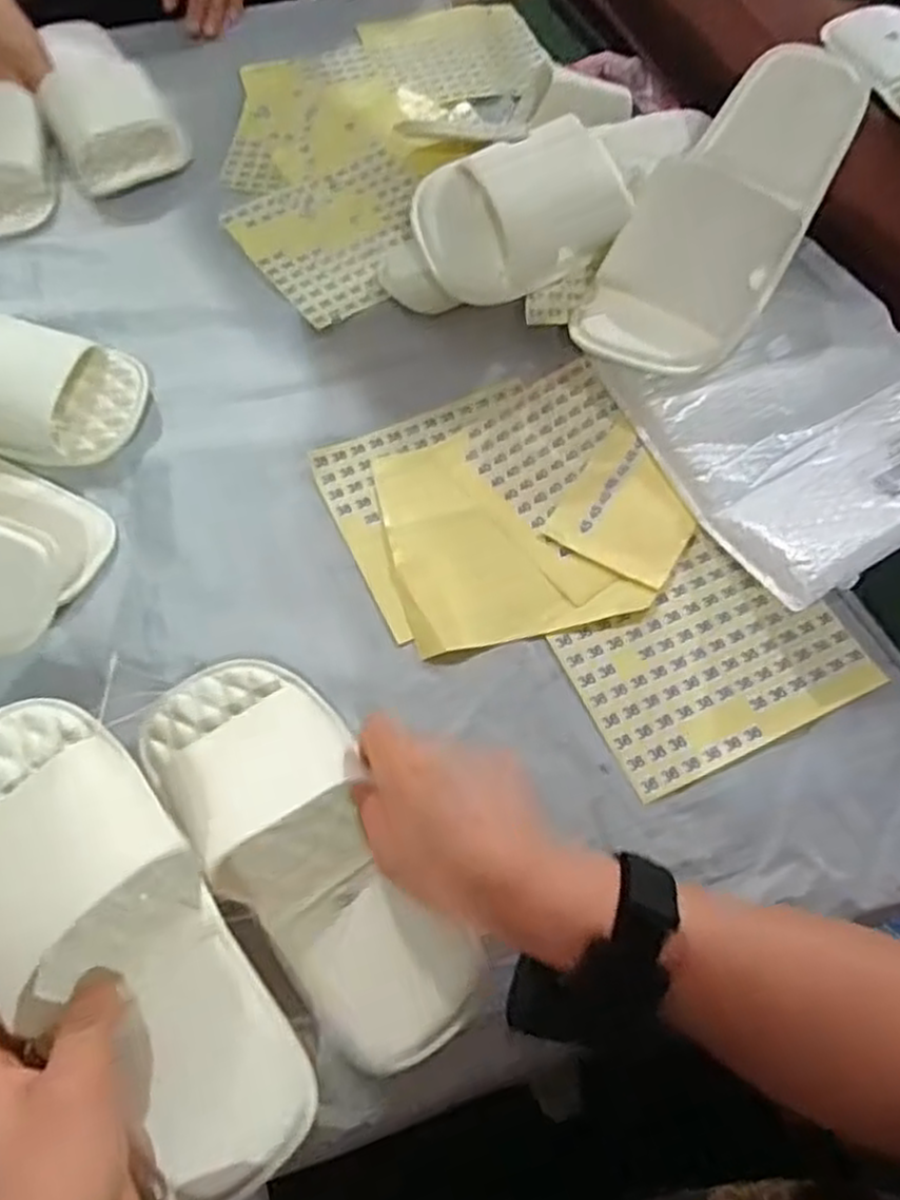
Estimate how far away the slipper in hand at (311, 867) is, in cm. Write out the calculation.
Opposite edges: (197, 673), (432, 1054)
True size across the line of sight ~ 23.1 cm
Size in the image = sqrt((432 - 197)**2 + (1054 - 673)**2) = 448 px
Focal length ~ 800 px
Distance from the camera = focal length * true size / size in the image = 800 * 23.1 / 448 = 41.2 cm
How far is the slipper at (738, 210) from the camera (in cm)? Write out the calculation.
Opposite edges: (809, 46), (639, 370)
True size across the line of sight ~ 25.8 cm
Size in the image = sqrt((809 - 639)**2 + (370 - 46)**2) = 366 px
Distance from the camera = focal length * true size / size in the image = 800 * 25.8 / 366 = 56.4 cm
